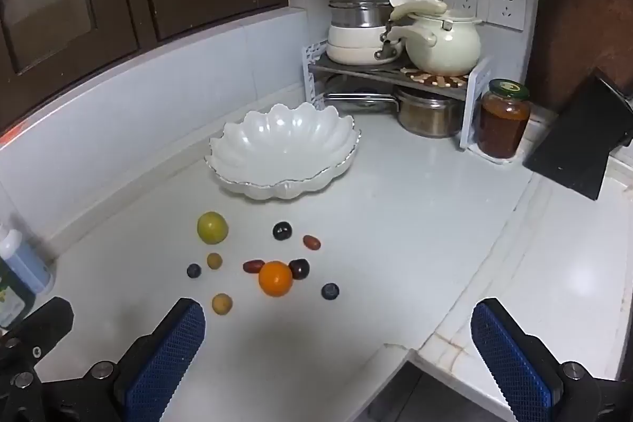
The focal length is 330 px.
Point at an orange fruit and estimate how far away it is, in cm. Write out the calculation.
Position in the image: (275, 277)
Edges: (259, 271), (291, 286)
Span in the image = √((291 − 259)² + (286 − 271)²) = 35 px
Actual span ≈ 4.3 cm
Distance from the camera = focal length × actual span ÷ span in the image = 330 × 4.3 ÷ 35 = 40.5 cm
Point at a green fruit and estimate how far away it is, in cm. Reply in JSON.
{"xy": [211, 224], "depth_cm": 45.9}
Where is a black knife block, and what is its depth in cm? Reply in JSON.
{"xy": [599, 119], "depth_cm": 41.3}
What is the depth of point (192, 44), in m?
0.542
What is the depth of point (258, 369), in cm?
32.8
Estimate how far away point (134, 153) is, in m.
0.552
